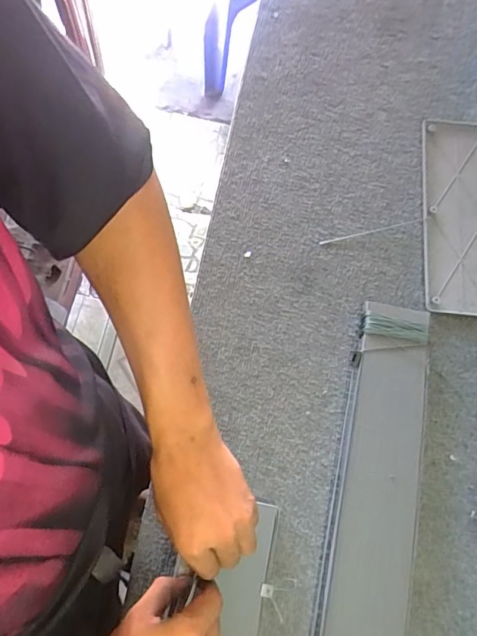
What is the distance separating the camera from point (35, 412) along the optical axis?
0.316 m

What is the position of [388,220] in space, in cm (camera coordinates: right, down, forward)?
(19.6, -12.1, 65.6)

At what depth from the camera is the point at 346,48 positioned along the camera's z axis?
75.7 centimetres

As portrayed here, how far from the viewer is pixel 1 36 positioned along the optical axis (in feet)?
0.879

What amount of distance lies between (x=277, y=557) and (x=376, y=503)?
126mm

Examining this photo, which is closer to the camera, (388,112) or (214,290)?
(214,290)

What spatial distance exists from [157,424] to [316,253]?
1.127ft

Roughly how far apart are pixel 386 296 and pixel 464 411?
0.169 metres

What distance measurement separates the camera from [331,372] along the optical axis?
0.571 metres

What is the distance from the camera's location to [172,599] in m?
0.391

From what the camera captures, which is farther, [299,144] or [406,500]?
[299,144]

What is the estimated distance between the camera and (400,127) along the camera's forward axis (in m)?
0.713

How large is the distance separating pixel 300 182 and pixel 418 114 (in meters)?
0.200

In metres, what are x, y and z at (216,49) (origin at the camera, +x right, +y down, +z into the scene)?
(-0.085, -0.972, 1.930)

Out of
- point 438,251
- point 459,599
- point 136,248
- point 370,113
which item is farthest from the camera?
point 370,113

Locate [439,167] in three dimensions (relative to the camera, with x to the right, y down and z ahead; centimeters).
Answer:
(26.9, -19.4, 68.6)

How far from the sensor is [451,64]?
2.463 ft

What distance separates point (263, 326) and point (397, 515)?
26.8cm

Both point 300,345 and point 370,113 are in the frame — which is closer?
point 300,345

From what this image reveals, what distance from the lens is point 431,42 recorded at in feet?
2.506

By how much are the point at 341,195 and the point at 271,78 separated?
208mm

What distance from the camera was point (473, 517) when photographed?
517 mm

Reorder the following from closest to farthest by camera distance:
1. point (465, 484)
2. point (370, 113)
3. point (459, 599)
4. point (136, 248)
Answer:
point (136, 248) < point (459, 599) < point (465, 484) < point (370, 113)
